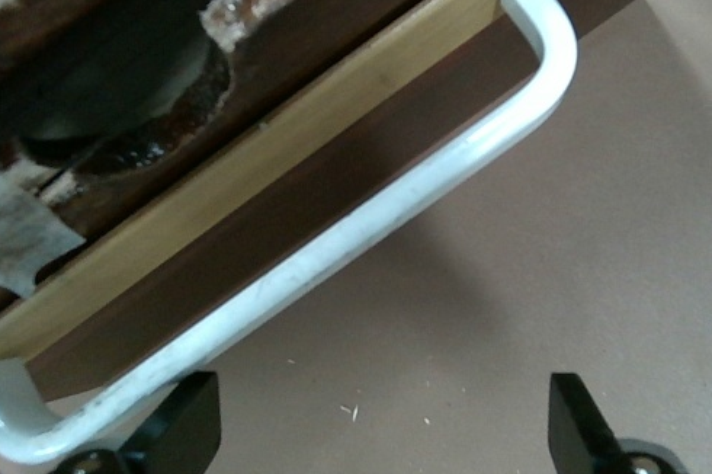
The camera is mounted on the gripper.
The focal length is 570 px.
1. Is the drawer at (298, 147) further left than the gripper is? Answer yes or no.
Yes
